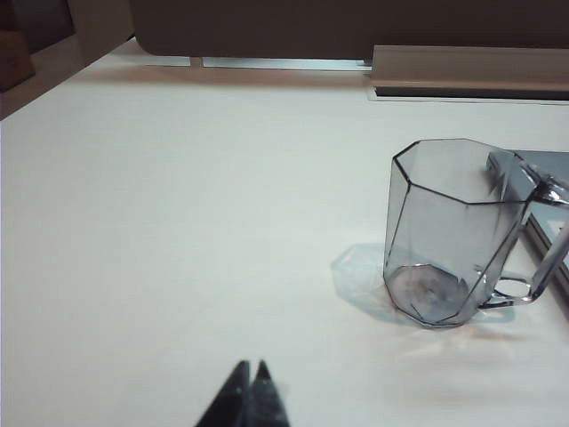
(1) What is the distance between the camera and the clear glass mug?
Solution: Roughly 217 mm
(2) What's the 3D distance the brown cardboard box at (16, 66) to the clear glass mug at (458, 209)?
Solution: Roughly 3476 mm
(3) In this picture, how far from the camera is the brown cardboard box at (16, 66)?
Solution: Roughly 2840 mm
